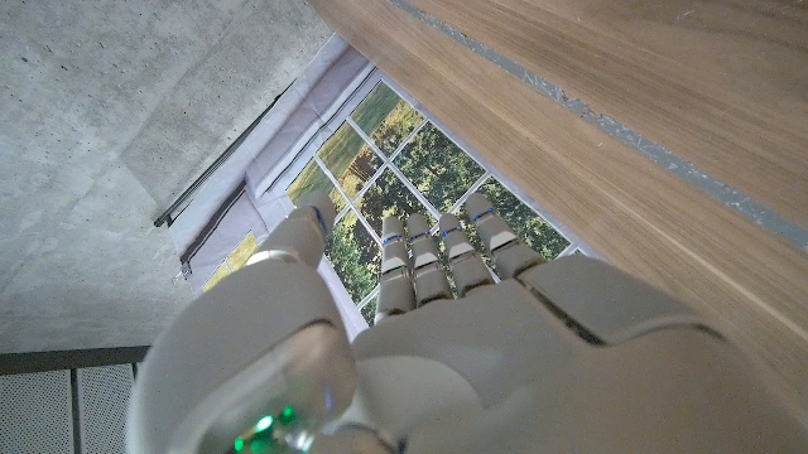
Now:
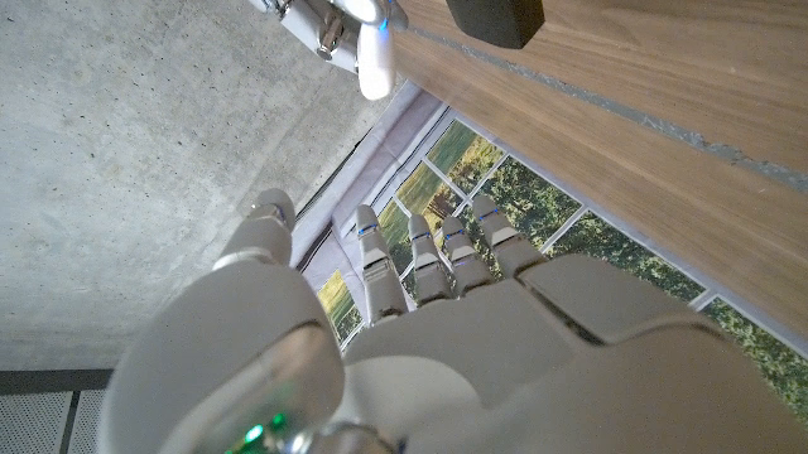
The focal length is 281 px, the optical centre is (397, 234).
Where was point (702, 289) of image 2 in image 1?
[568, 243]
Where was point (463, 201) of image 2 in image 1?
[384, 163]
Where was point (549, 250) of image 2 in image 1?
[456, 212]
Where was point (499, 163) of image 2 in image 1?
[419, 128]
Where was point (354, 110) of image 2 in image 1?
[273, 57]
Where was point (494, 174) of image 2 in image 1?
[413, 139]
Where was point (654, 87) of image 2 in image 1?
[529, 39]
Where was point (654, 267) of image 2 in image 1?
[536, 226]
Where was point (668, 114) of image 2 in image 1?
[540, 68]
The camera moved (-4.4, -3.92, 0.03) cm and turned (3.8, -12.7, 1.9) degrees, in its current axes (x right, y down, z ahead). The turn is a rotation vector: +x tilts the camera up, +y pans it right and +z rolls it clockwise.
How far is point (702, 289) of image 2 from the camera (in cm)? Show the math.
In image 1: (568, 243)
Lens distortion: small
Corrected for the turn = (568, 243) rotated by (-3.8, 12.7, -1.9) degrees = (670, 257)
Parallax in x = 670 − 702 = -32 px
Pixels from centre = 670 − 397 = 273 px
Depth = (focal length × move right − pixels from centre × move ahead) / parallax = (281 × (-4.4) − 273 × 0.03) / (-32) = (-1236.4 − 8.19) / (-32) = -1244.59 / (-32) = 38.9 cm
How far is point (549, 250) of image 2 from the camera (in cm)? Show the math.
In image 1: (456, 212)
Lens distortion: small
Corrected for the turn = (456, 212) rotated by (-3.8, 12.7, -1.9) degrees = (525, 227)
Parallax in x = 525 − 549 = -24 px
Pixels from centre = 525 − 397 = 128 px
Depth = (focal length × move right − pixels from centre × move ahead) / parallax = (281 × (-4.4) − 128 × 0.03) / (-24) = (-1236.4 − 3.84) / (-24) = -1240.24 / (-24) = 51.7 cm
